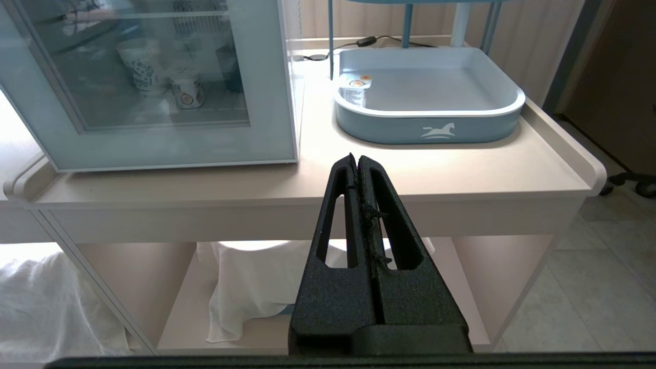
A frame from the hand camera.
Question: Determine the distance from the spot at column 449, row 181 to the cup at pixel column 186, row 90.
Answer: 392 mm

Question: Determine the distance from the spot at column 35, row 199 to the spot at column 617, row 306.
Answer: 1807 mm

Question: Determine the distance from the spot at column 27, row 175 to the spot at column 523, row 260.
Answer: 858 mm

